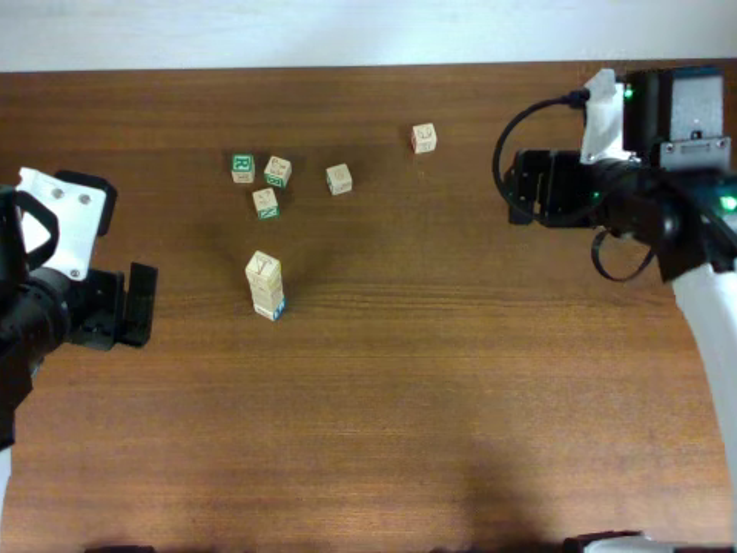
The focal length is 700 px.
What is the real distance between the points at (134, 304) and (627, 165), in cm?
40.9
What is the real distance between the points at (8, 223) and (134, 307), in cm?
14.4
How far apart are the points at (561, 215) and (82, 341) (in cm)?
41.5
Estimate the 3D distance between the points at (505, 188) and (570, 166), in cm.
9.2
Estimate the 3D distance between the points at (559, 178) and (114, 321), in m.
0.390
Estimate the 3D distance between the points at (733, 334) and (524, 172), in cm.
24.4
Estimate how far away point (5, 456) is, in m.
0.398
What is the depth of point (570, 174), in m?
0.609
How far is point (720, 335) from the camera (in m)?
0.438
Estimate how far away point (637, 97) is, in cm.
50.9
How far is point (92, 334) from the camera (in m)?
0.542
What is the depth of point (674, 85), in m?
0.477
